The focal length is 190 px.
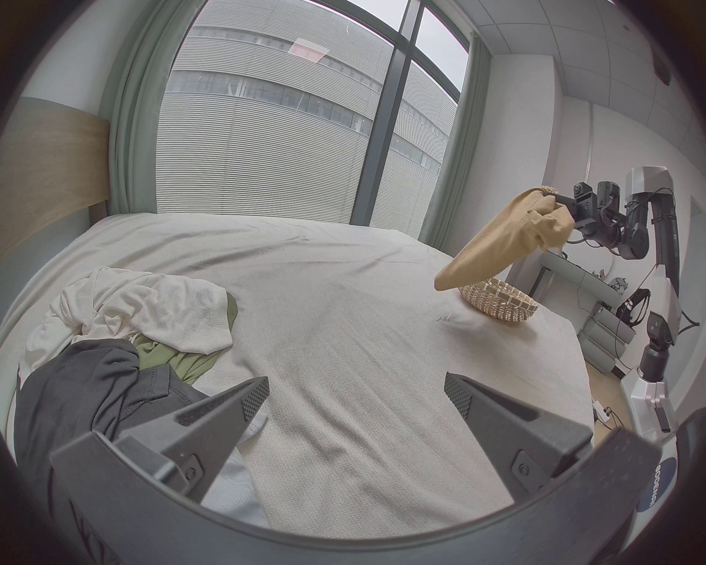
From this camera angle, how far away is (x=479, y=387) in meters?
0.067

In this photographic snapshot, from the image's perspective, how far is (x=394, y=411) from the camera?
19.5 cm

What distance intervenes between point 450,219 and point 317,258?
1.777m

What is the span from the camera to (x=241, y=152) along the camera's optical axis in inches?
32.51

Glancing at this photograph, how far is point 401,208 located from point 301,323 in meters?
1.533

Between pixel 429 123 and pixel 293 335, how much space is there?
1.934m

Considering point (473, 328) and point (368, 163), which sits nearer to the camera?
point (473, 328)

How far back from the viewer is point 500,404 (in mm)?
50

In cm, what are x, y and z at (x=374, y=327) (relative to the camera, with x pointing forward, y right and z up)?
(32.8, 3.8, -7.9)

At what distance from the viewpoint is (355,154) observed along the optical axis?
1212 millimetres

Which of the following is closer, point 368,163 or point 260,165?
point 260,165

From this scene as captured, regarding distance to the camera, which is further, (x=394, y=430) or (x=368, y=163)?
(x=368, y=163)

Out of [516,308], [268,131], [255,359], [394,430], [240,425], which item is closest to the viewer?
[240,425]

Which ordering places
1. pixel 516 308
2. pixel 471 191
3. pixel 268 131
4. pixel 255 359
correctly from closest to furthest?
pixel 255 359, pixel 516 308, pixel 268 131, pixel 471 191

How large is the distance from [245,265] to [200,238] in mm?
244

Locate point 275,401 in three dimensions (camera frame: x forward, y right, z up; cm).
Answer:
(17.4, -8.2, -12.5)

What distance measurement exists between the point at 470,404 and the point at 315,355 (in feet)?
0.688

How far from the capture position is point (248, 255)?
1.466ft

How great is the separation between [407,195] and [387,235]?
1.981 feet

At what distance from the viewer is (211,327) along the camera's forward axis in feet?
0.711

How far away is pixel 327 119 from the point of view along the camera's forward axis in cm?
98.6

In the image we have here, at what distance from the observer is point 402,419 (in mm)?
186

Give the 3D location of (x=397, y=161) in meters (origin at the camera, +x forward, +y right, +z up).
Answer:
(1.319, 0.351, 0.950)
